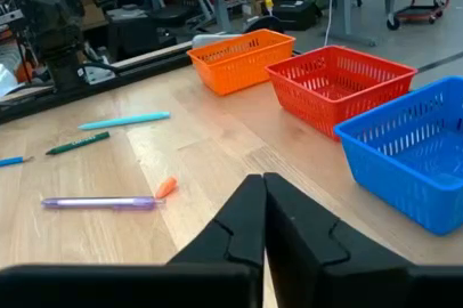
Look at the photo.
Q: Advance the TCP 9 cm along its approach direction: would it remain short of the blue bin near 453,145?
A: yes
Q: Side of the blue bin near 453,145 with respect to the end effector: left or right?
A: right
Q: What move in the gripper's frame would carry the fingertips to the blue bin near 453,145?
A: 20.7 cm right; 8.6 cm down; 22.7 cm forward
